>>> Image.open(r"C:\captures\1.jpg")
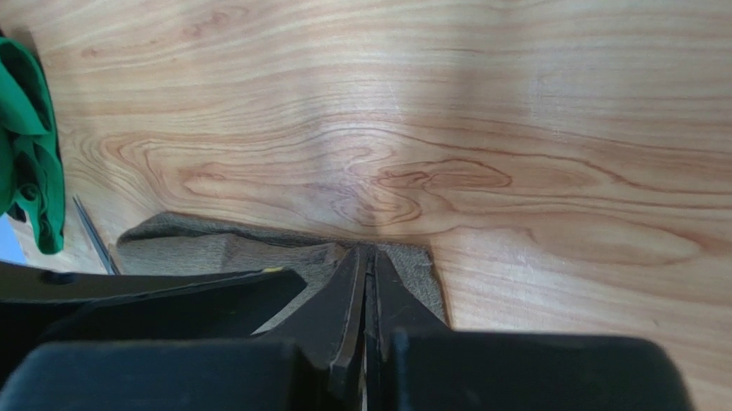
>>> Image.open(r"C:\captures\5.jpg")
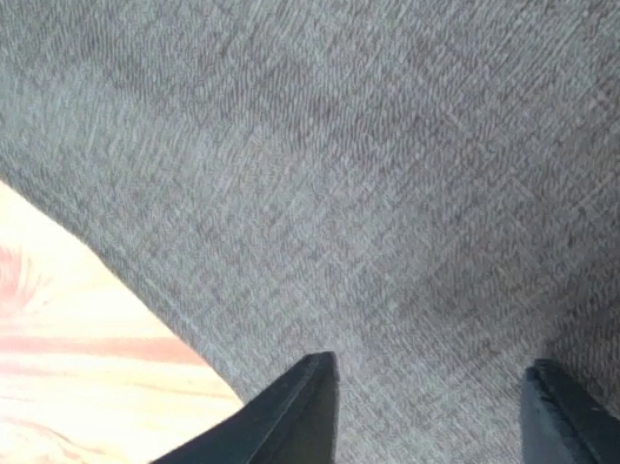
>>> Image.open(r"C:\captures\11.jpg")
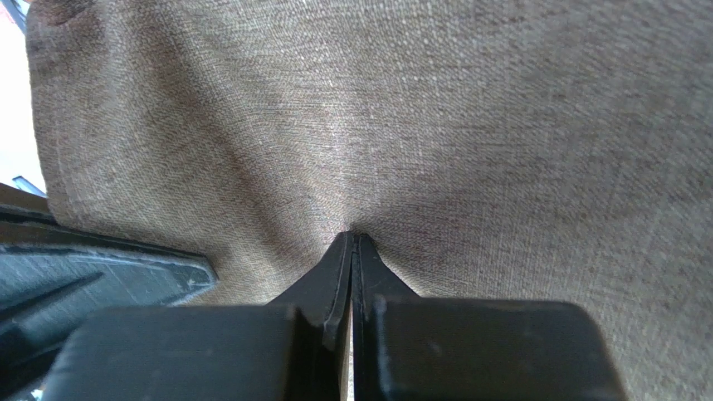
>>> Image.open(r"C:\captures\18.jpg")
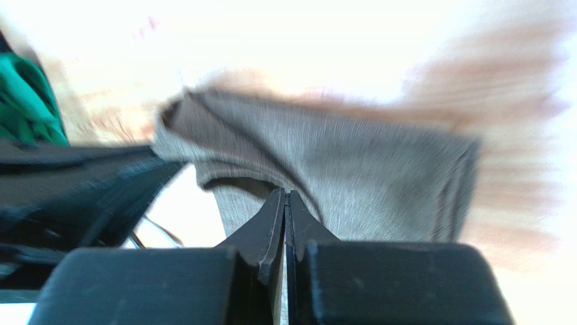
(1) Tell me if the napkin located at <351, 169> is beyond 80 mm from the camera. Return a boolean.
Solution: true
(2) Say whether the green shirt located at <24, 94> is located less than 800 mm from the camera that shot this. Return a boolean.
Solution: true
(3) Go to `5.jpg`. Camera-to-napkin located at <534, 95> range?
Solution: 123 mm.
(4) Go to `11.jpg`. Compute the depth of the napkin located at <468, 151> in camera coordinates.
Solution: It's about 100 mm away.
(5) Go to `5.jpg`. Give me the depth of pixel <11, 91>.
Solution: It's roughly 211 mm from the lens.
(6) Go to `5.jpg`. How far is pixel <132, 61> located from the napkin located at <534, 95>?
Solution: Roughly 97 mm.
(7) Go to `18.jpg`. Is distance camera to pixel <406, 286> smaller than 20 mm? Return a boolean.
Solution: false
